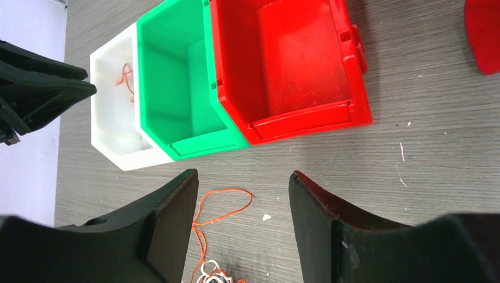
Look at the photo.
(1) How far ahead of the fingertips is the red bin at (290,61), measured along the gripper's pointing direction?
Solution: About 0.170 m.
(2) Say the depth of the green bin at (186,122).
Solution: The camera is 0.350 m from the green bin at (186,122).
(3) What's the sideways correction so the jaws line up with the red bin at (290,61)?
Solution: About 0.052 m to the right, I think.
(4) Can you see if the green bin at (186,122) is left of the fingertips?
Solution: Yes
